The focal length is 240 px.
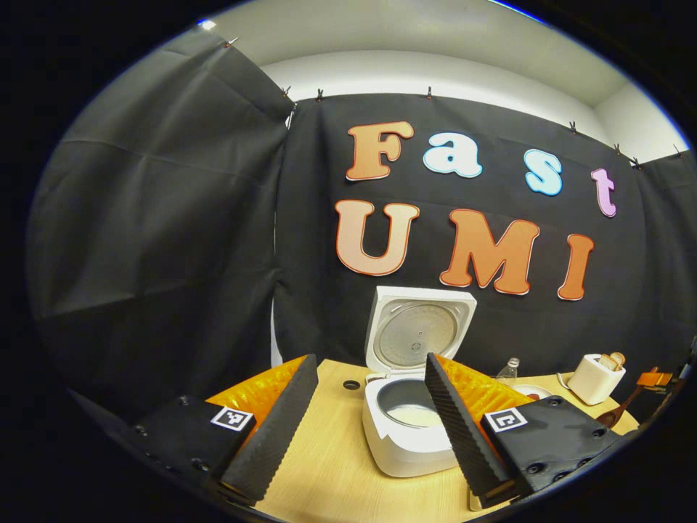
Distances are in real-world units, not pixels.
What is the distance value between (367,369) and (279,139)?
119.7cm

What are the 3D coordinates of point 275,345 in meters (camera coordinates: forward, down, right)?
(1.024, 0.457, -0.362)

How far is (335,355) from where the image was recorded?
3.305 ft

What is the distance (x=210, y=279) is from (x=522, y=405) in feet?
2.644

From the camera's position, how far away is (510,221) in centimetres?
70.3

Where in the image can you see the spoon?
(614,414)

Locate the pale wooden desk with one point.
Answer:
(335,465)

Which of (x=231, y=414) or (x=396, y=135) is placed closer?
(x=231, y=414)

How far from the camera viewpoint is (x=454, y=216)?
76.5 cm

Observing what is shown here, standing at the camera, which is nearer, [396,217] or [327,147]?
[396,217]

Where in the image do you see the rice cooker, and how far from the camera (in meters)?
[407, 406], 0.495 meters

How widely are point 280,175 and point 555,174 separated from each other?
1234 mm

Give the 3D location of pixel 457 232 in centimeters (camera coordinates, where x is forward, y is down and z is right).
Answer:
(76.3, -12.2, 39.1)

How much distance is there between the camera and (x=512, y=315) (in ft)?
2.298

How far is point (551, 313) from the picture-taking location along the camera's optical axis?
64.2 centimetres

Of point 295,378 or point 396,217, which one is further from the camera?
point 396,217

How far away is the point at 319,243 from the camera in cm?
97.6

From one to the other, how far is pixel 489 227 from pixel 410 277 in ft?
1.213

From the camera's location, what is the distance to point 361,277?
904 millimetres

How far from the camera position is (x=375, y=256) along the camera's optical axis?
87.3 centimetres
